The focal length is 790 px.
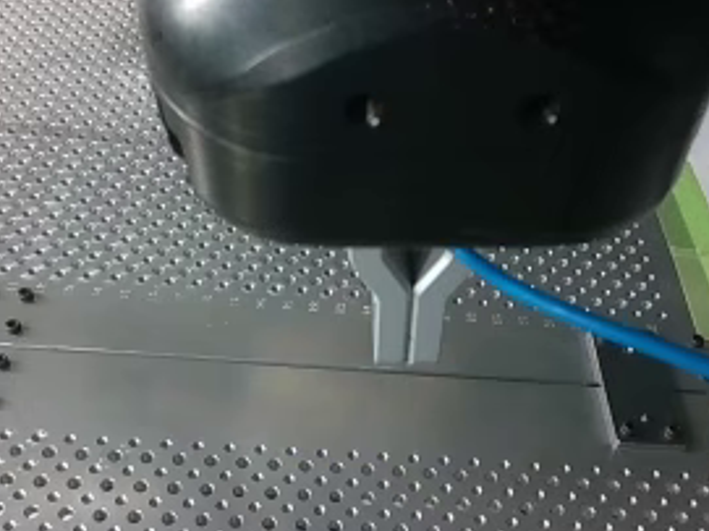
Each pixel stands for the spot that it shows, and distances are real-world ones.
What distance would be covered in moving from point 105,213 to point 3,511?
0.257 meters

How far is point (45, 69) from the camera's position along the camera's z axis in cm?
76.3

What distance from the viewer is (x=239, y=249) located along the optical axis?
62.7 cm

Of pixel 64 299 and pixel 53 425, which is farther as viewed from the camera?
pixel 64 299

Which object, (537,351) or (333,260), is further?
(333,260)

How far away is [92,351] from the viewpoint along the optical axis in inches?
21.56

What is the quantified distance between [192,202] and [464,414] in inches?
11.23

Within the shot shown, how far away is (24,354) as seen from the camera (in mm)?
540

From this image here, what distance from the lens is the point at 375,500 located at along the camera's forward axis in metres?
0.490

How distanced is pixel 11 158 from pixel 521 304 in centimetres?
43.9

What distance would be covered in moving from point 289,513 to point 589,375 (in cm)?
24.2

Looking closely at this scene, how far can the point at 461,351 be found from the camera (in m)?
0.578

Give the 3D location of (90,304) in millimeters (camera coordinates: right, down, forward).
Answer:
(-191, 29, 575)

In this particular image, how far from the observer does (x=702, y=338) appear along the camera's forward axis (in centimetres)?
60.5

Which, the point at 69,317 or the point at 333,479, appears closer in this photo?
the point at 333,479

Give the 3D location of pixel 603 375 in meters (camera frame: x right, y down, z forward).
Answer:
(0.178, 0.079, 0.569)

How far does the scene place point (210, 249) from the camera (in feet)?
2.047

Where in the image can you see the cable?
(652, 351)
